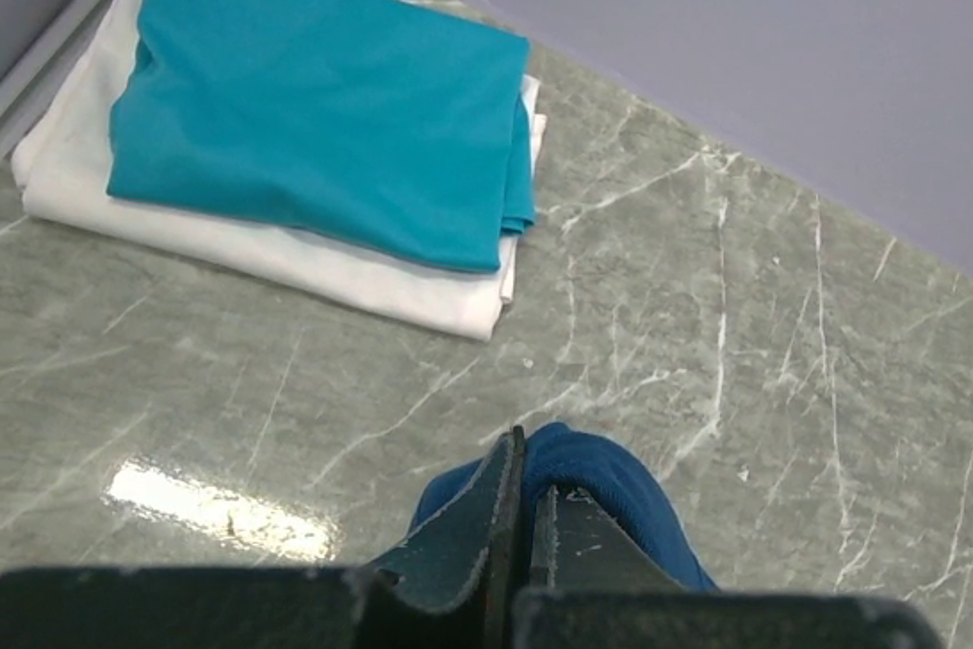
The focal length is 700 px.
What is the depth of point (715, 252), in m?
0.567
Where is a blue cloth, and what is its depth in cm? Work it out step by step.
Position in the image: (291, 98)
Edges: (137, 66), (529, 171)
Size in the image = sqrt((529 - 137)**2 + (171 - 66)**2) = 406 px
Actual size ~ 23.8 cm
Depth = focal length * actual size / size in the image = 700 * 23.8 / 406 = 41.0 cm
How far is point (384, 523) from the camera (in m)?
0.401
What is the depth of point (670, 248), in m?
0.550
